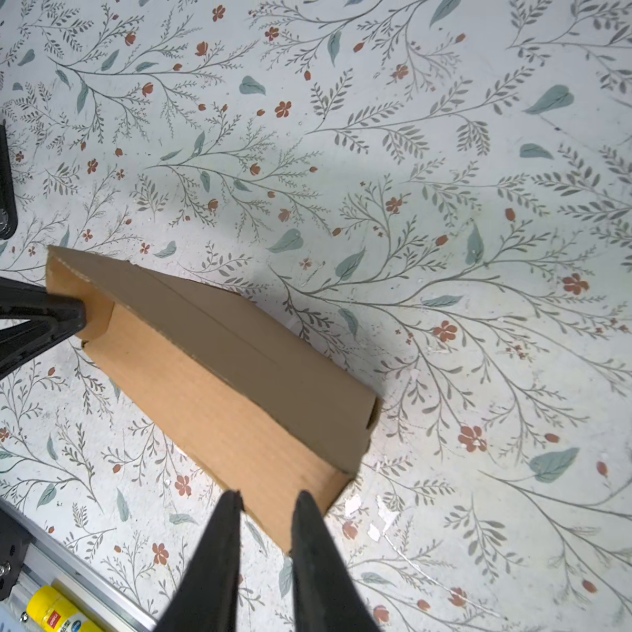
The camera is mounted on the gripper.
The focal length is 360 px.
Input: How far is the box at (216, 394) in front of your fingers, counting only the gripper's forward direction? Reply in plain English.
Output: To be level with the box at (216, 394), the gripper must still advance 72 mm.
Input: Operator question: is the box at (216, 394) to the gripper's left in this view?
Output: yes
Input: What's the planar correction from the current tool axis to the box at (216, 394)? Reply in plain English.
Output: To center the box at (216, 394) on the tool axis, the gripper moves 21 mm to the left and 23 mm down.
